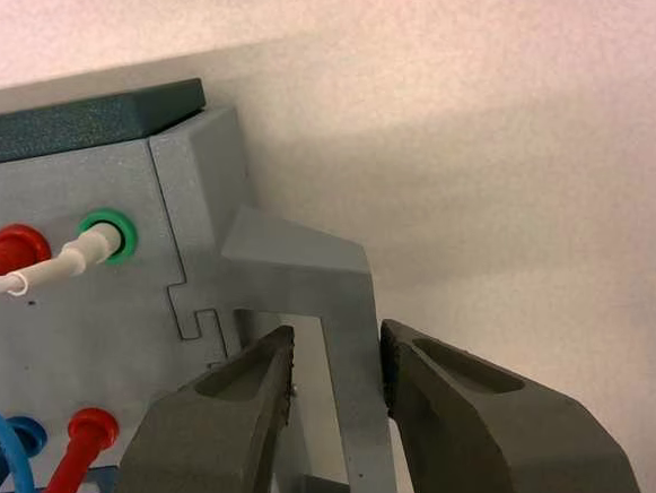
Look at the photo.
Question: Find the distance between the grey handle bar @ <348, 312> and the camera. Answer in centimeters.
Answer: 11.8cm

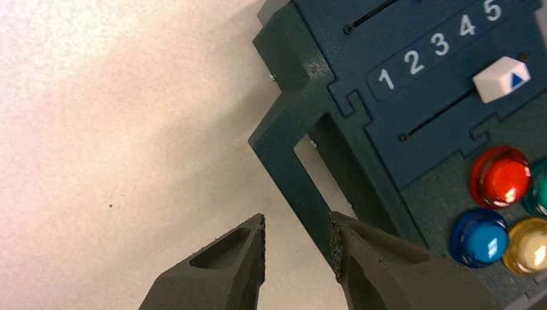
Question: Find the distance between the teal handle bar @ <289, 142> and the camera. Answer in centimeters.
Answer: 15.1cm

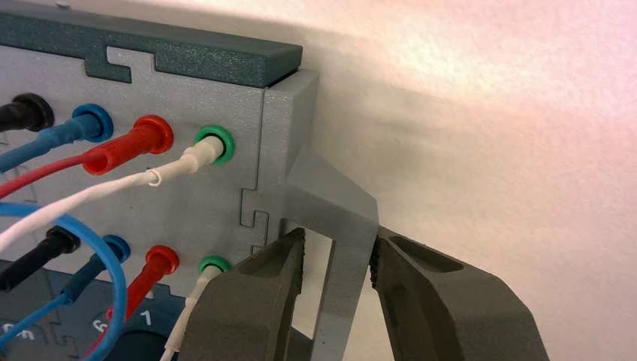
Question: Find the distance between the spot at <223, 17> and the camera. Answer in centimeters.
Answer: 18.2cm

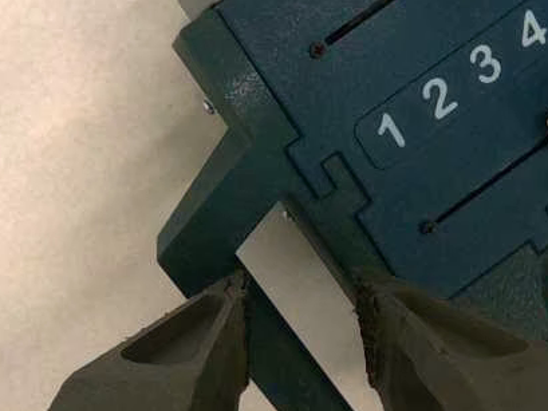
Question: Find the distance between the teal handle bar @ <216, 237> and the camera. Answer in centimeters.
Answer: 13.3cm

